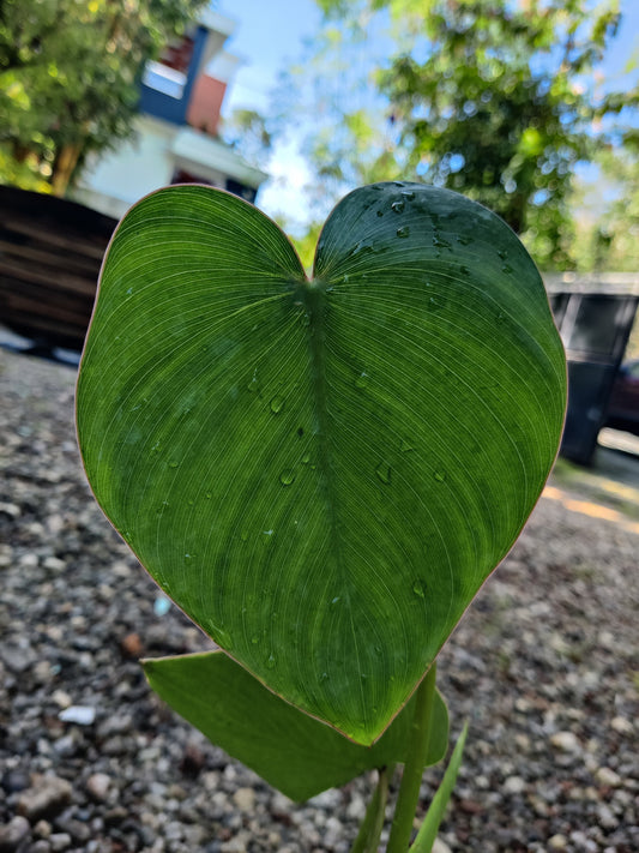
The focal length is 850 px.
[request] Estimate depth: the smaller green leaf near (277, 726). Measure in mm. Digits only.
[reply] 412
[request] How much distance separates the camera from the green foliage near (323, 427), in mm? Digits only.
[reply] 300
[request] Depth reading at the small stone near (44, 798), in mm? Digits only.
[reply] 546
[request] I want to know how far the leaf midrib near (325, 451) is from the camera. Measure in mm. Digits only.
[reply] 299
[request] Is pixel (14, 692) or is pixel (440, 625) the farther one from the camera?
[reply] pixel (14, 692)
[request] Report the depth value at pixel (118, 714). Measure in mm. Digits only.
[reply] 647
